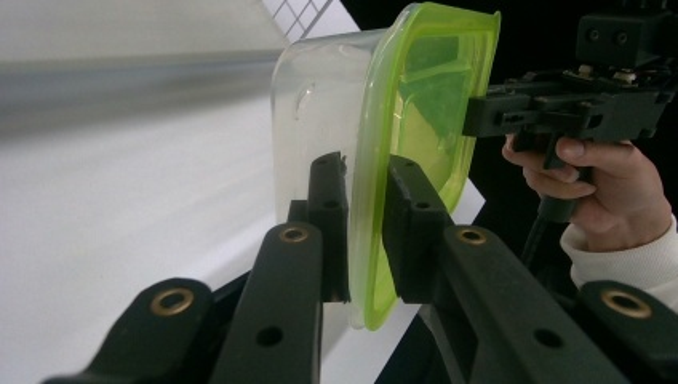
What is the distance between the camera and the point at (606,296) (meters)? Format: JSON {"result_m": 0.060}
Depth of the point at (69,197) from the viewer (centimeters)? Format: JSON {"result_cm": 19.7}
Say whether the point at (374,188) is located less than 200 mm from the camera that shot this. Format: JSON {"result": true}
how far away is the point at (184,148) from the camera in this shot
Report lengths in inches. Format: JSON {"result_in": 10.3}
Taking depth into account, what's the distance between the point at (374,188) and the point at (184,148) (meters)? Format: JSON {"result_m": 0.208}
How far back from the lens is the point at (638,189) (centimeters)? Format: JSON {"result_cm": 22.6}
